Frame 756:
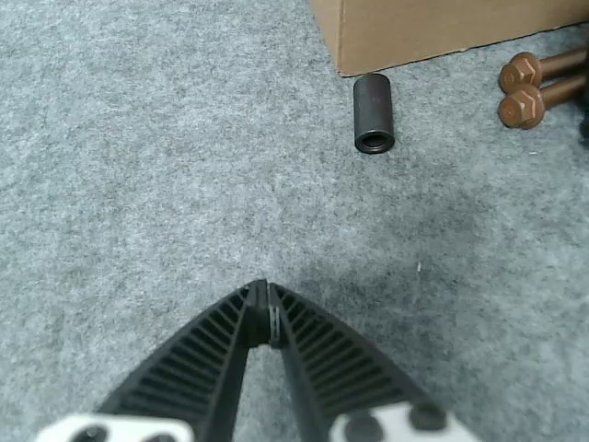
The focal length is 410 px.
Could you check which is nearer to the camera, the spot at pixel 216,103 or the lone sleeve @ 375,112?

the lone sleeve @ 375,112

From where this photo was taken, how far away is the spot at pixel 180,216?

about 19 cm

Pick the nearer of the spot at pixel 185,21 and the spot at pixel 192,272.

the spot at pixel 192,272

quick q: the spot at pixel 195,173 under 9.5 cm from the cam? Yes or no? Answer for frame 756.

no

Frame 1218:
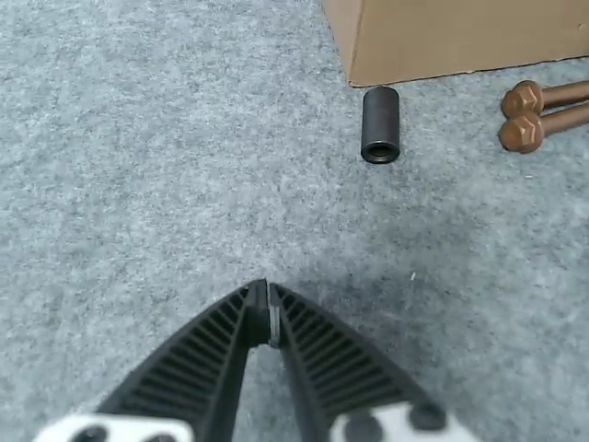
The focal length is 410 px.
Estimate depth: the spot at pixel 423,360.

about 16 cm

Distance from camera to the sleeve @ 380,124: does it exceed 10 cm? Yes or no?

yes

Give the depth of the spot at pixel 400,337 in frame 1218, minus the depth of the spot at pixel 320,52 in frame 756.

-6 cm

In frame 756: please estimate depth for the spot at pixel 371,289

about 17 cm

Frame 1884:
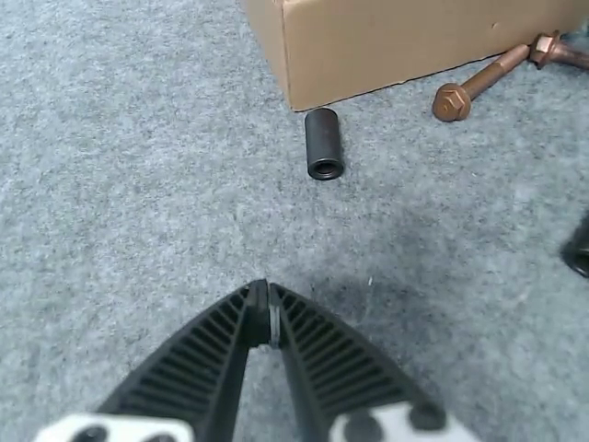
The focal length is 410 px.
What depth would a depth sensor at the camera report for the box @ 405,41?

about 22 cm

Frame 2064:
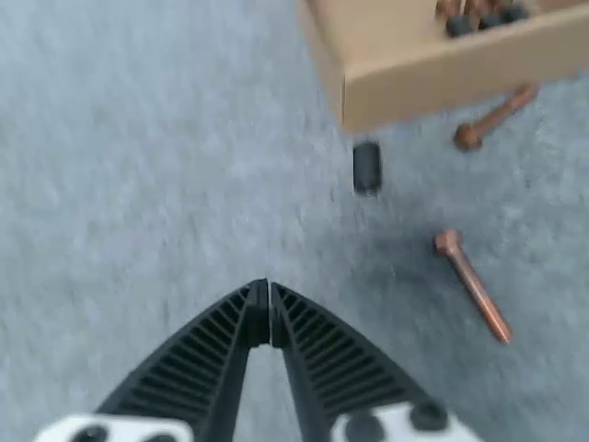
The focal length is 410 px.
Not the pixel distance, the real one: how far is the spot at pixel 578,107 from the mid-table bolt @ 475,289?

about 16 cm

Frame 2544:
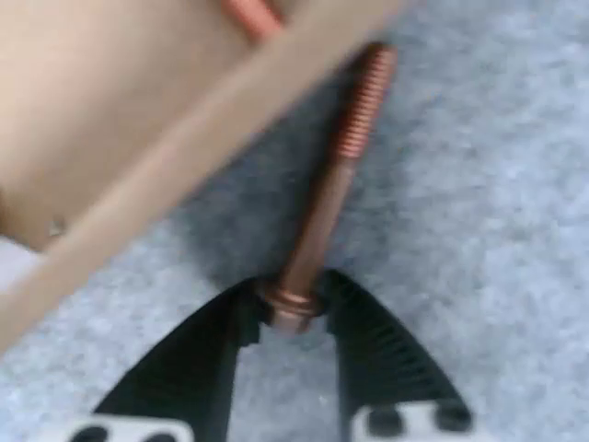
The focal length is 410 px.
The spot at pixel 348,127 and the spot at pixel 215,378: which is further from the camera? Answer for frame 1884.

the spot at pixel 348,127

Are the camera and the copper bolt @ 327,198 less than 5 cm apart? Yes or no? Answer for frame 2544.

no

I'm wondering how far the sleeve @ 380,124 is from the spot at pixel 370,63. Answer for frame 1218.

about 4 cm

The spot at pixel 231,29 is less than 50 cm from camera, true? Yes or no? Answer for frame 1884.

yes

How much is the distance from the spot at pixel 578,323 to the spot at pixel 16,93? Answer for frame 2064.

about 46 cm

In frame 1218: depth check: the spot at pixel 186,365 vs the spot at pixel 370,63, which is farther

the spot at pixel 370,63

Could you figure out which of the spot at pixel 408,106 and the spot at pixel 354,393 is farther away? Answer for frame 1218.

the spot at pixel 408,106

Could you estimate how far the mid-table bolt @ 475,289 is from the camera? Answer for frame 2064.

about 25 cm

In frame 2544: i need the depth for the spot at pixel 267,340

about 13 cm

